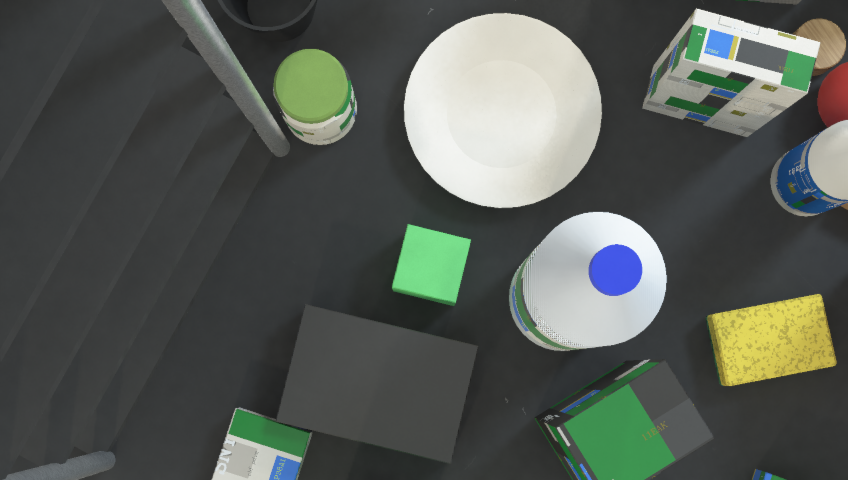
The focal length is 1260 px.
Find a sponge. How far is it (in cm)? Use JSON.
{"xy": [770, 340], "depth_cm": 102.1}
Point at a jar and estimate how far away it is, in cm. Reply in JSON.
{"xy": [315, 96], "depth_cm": 97.1}
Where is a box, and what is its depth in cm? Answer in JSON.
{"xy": [625, 424], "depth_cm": 87.0}
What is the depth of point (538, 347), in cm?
104.9
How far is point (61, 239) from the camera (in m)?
0.654
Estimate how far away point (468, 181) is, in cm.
104.9
